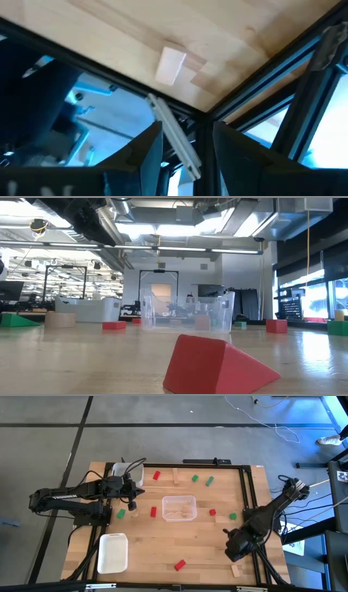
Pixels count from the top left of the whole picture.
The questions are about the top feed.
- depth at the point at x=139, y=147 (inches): 2.7
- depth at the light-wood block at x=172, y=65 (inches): 9.5
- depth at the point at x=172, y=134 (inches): 9.7
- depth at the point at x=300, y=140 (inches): 6.1
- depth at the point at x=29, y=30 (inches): 9.5
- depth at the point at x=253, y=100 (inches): 11.0
